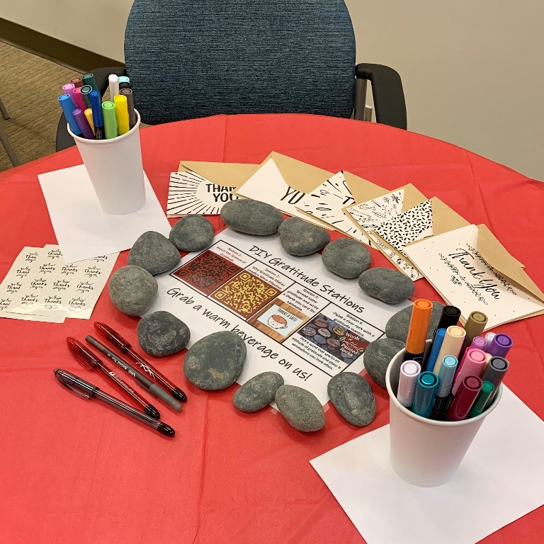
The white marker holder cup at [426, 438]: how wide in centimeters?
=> 10
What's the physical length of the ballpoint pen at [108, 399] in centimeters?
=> 13
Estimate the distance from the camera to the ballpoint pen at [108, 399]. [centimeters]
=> 83
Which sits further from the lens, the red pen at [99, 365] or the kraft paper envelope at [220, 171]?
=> kraft paper envelope
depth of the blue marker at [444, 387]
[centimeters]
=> 68
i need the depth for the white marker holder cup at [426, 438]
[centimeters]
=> 71
